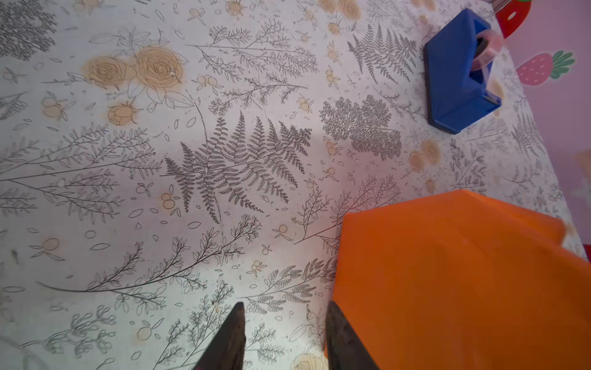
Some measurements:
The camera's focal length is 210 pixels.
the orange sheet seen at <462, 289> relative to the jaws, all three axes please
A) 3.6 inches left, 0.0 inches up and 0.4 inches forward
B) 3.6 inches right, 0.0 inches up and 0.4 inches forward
B
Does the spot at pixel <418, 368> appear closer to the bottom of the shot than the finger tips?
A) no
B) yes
B
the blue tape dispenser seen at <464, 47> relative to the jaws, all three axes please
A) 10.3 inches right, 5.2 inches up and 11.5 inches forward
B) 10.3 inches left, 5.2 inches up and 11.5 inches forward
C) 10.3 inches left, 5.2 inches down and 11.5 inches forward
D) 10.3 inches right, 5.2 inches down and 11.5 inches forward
A
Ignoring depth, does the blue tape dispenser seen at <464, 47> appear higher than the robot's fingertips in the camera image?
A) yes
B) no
A
